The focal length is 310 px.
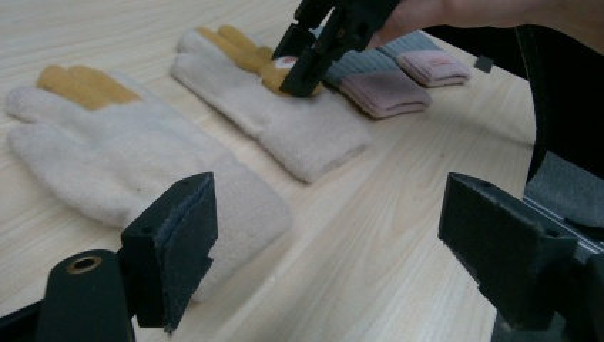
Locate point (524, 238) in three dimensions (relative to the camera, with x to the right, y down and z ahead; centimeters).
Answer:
(4.9, 1.5, 6.8)

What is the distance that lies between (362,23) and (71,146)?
0.184 m

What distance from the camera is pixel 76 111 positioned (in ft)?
0.633

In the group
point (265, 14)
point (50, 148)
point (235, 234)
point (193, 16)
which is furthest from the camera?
point (265, 14)

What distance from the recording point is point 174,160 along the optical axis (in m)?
0.174

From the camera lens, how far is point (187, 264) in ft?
0.250

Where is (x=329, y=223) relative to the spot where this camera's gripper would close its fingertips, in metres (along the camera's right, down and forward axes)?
(0.007, 0.024, 0.077)

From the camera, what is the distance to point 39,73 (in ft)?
0.745

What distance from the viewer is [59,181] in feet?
0.510

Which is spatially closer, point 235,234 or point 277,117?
point 235,234

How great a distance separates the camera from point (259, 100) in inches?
9.45

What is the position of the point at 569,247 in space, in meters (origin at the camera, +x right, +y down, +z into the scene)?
(0.055, 0.016, 0.064)

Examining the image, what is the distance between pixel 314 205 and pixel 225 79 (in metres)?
0.132

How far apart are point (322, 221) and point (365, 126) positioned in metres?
0.110

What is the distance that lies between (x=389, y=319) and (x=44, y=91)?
25.5 cm

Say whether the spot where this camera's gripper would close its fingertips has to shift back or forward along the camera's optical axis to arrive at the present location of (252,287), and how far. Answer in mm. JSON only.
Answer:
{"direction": "forward", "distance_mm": 42}

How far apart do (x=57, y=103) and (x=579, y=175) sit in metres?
1.696

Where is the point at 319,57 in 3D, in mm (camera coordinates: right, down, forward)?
(13, -81, 220)

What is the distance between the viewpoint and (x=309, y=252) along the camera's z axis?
0.174 meters

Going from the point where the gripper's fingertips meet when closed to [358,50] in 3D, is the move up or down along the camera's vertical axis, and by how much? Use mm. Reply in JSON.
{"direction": "up", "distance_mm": 86}

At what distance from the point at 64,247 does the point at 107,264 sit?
11.8 cm

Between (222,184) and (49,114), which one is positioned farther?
(49,114)

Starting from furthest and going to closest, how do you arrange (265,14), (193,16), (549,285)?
(265,14)
(193,16)
(549,285)

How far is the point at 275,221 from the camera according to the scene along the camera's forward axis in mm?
165

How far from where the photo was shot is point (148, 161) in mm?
169

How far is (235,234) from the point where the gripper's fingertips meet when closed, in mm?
59

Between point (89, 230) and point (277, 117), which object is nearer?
point (89, 230)
